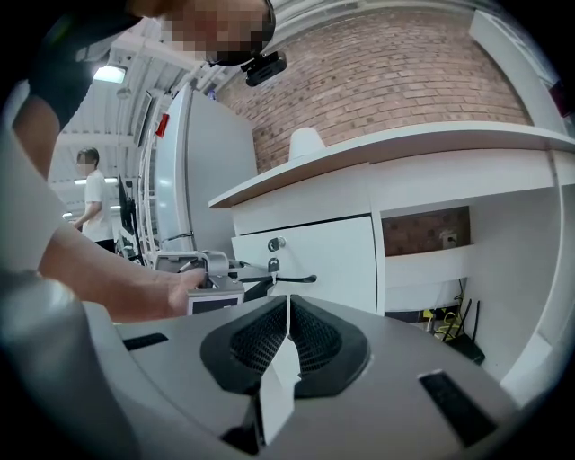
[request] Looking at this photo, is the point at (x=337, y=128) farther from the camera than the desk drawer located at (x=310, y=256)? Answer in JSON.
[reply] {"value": true}
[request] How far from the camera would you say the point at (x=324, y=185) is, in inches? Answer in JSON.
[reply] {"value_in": 8.6}
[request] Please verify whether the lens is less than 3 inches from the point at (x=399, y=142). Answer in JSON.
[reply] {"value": false}
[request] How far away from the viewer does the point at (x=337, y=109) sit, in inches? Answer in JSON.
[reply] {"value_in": 25.2}
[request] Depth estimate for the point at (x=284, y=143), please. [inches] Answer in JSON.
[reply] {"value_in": 33.1}
